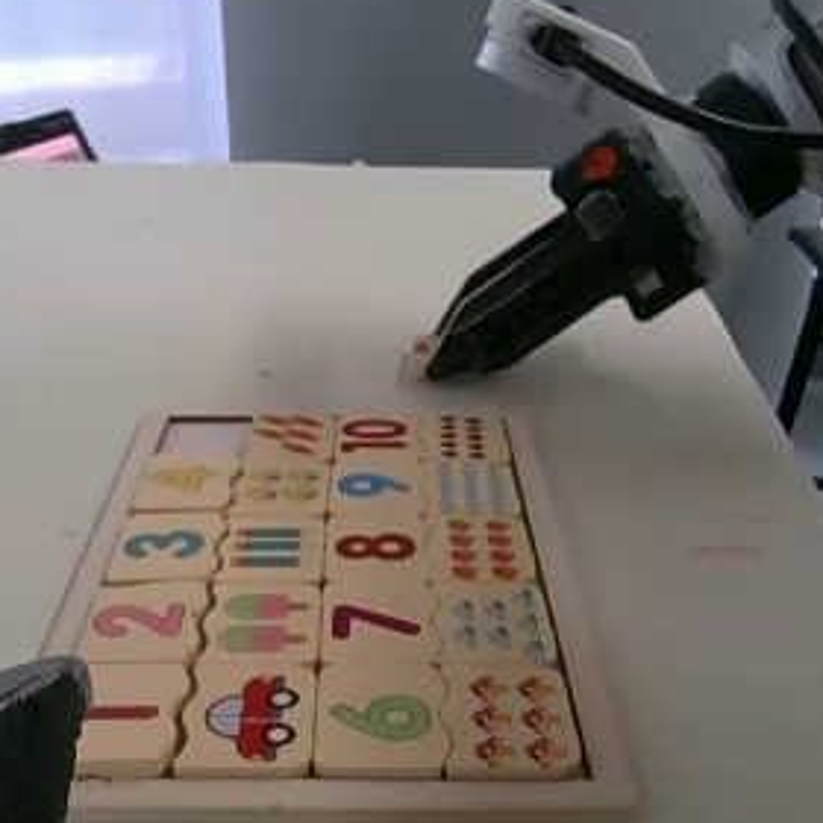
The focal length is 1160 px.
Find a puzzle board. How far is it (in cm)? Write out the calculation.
Pixel: (321, 612)
Edge pixels: (57, 618), (583, 618)
Span in pixels = 583 - 57 = 526 px
Actual span ≈ 12.9 cm
Depth = focal length × actual span / span in pixels = 1160 × 12.9 / 526 = 28.4 cm
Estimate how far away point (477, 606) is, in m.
0.287
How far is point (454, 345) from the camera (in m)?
0.414
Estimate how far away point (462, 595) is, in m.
0.292
